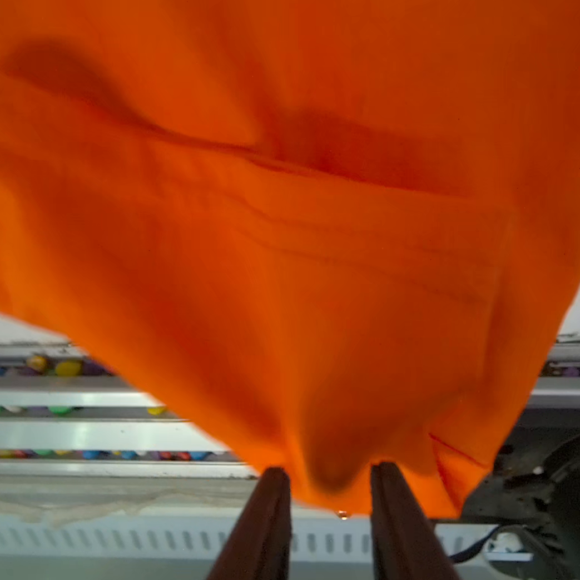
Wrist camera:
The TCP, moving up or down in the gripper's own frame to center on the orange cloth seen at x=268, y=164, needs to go 2.5 in up.
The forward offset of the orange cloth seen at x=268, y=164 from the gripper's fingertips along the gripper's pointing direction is 2.1 in.
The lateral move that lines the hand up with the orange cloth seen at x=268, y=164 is 0.8 in to the left.
